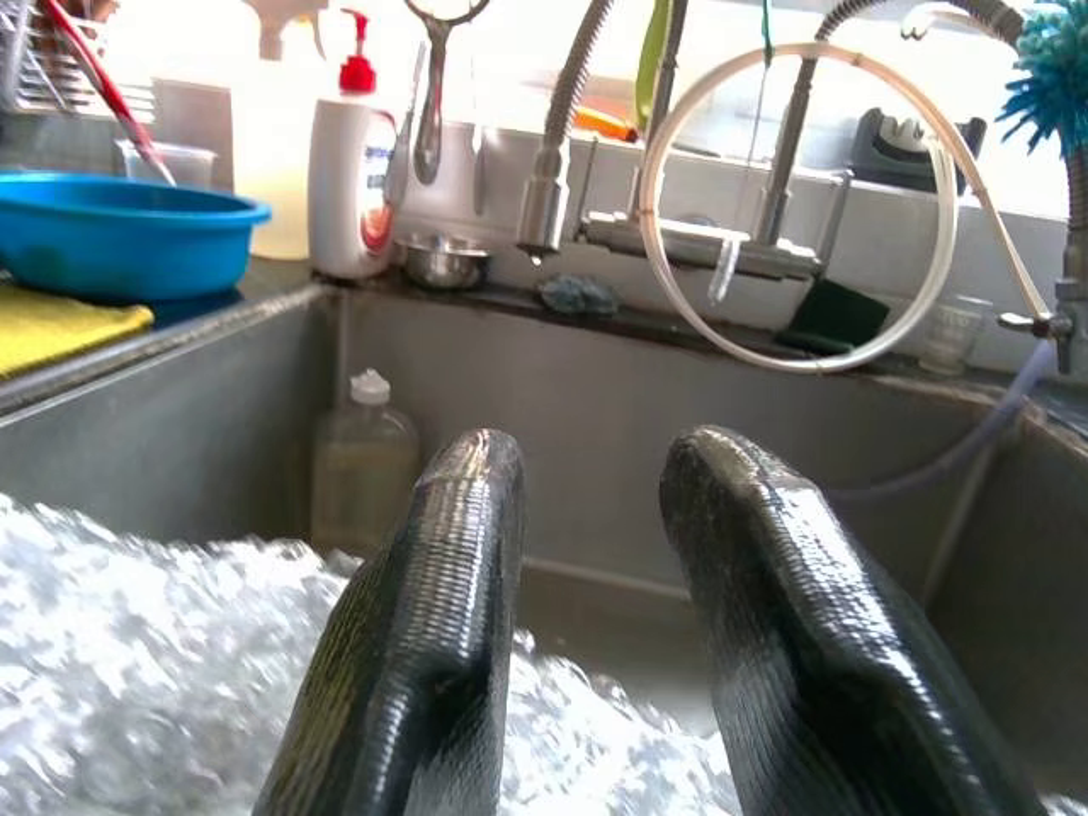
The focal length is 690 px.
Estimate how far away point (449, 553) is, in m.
0.065
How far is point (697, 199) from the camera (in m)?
0.543
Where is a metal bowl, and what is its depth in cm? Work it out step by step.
Position in the image: (439, 262)
Edge pixels: (403, 261), (488, 261)
Span in the image = 488 - 403 = 85 px
Physical span: about 6.9 cm
Depth = focal length * physical span / span in the image = 690 * 6.9 / 85 = 56.0 cm
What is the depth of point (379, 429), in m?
0.540
